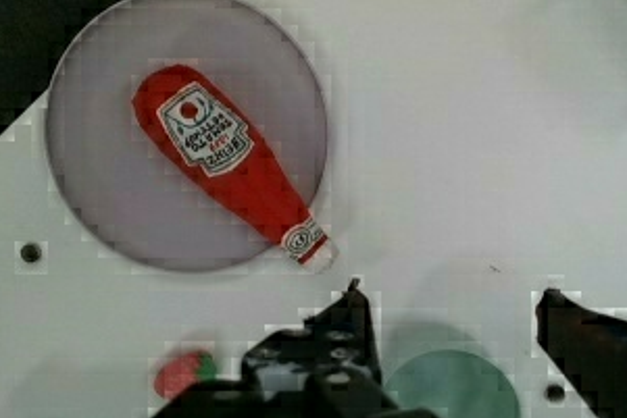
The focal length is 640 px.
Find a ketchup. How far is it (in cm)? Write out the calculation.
Position in the image: (201, 129)
Edges: (148, 78), (331, 260)
Span in pixels = √((331 - 148)² + (260 - 78)²) = 258 px
Real span ≈ 21.9 cm
Depth = focal length · real span / span in pixels = 640 · 21.9 / 258 = 54.3 cm
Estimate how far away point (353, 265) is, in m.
0.575
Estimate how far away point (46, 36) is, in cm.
127.0
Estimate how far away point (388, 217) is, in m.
0.576
